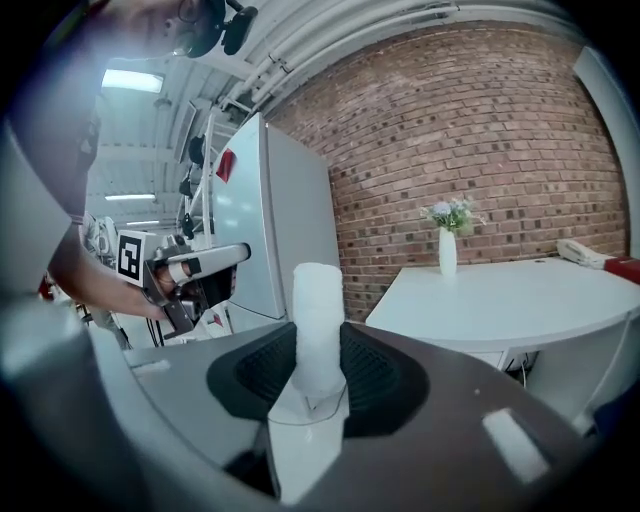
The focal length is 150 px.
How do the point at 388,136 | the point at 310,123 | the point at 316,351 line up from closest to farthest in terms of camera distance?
the point at 316,351 < the point at 388,136 < the point at 310,123

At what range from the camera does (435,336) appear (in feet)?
0.733

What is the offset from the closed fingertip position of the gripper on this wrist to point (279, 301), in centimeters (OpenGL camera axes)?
(-13.9, -12.6, -42.2)

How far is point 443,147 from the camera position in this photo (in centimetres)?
56.0

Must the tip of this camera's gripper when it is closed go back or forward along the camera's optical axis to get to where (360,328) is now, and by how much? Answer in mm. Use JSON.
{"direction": "back", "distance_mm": 19}

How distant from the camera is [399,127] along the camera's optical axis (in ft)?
2.199

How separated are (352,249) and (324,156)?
2.331 ft

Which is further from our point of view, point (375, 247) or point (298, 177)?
point (375, 247)

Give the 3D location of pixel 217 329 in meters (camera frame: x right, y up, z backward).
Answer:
(-1.038, -0.785, -1.273)

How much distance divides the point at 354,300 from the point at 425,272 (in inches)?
20.36

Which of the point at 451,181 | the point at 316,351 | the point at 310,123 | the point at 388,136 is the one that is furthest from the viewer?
the point at 310,123

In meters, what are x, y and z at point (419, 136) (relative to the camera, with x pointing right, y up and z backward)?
(0.554, 0.643, -0.620)

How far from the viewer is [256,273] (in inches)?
21.82

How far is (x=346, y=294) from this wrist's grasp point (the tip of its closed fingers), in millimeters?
986

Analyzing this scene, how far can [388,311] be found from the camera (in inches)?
14.17

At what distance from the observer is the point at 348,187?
929mm

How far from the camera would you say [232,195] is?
1.993 ft

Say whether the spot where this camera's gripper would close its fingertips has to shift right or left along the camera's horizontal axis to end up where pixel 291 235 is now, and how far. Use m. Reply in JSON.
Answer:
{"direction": "left", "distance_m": 0.108}

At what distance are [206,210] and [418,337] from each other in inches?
44.41

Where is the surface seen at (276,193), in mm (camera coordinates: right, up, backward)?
(-167, 231, -555)

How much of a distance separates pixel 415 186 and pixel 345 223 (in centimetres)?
47.5

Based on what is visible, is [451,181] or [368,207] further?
[368,207]

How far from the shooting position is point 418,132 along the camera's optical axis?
616mm

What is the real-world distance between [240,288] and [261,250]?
28.0 centimetres

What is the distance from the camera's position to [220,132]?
2.758ft

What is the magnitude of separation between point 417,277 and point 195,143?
1.516 metres
